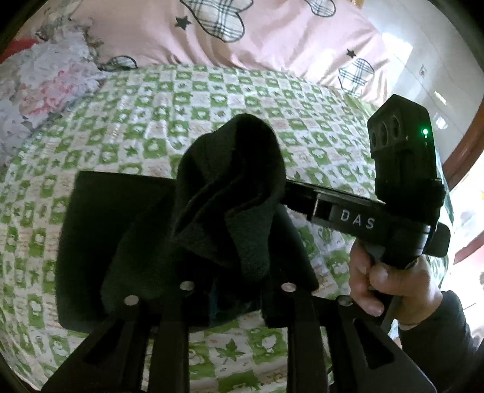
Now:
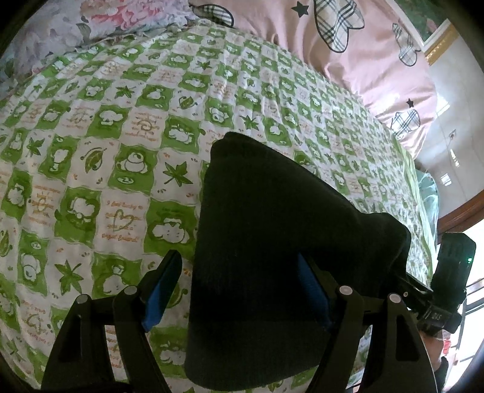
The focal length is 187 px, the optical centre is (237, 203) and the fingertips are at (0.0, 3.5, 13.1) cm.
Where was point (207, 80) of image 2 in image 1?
[104, 131]
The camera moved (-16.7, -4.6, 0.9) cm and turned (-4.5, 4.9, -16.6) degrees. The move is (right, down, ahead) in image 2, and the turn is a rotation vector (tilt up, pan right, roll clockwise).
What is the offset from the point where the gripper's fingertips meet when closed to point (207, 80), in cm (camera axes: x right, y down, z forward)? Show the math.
In image 1: (104, 131)
Lens distortion: too large to triangulate
Depth by eye: about 21.2 cm
Right of the camera: about -4.2 cm
Down from the camera: about -16.7 cm
From the fingertips = (right, down, depth) - fingertips = (-4.2, -16.7, 21.2) - (0.0, 3.5, 13.1) = (-4.2, -20.2, 8.1) cm
Would the fingertips close on that exact spot? no
